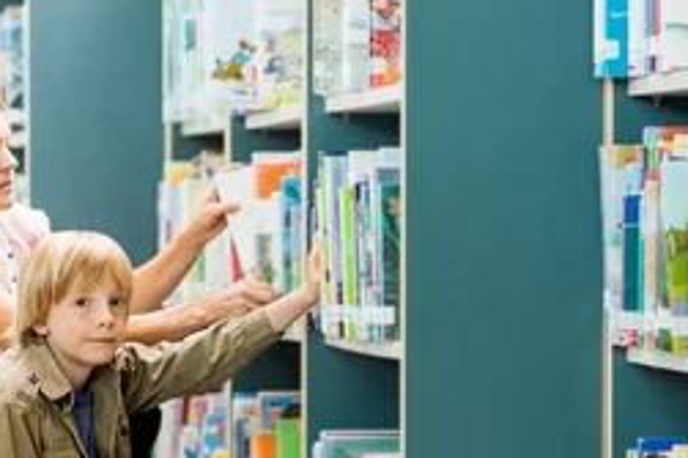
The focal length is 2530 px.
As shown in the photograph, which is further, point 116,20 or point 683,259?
point 116,20

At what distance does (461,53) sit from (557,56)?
16 centimetres

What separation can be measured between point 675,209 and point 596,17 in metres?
0.41

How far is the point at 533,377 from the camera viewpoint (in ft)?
13.5

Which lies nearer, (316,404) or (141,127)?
(316,404)

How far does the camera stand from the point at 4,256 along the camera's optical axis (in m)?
5.38

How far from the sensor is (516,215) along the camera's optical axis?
4.11 meters

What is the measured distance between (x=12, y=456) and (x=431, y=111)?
113 cm

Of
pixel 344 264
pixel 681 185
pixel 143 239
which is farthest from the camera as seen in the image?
pixel 143 239

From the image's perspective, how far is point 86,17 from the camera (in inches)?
259

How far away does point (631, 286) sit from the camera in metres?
4.04

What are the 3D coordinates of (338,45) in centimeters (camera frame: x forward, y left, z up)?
(478, 1, 35)

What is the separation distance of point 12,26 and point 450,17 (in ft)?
10.1

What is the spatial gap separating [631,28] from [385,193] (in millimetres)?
536

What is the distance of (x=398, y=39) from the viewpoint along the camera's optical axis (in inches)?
173

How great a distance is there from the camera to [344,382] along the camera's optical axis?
492 centimetres

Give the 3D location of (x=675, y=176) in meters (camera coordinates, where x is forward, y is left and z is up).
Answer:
(3.84, -0.50, 0.08)

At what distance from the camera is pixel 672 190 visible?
385 centimetres

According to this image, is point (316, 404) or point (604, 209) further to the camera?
point (316, 404)

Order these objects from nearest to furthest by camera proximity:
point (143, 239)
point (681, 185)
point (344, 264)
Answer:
point (681, 185) < point (344, 264) < point (143, 239)

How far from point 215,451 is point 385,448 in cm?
108

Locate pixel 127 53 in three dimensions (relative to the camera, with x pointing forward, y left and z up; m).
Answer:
(6.59, 0.56, 0.46)

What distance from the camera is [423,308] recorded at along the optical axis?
4088mm
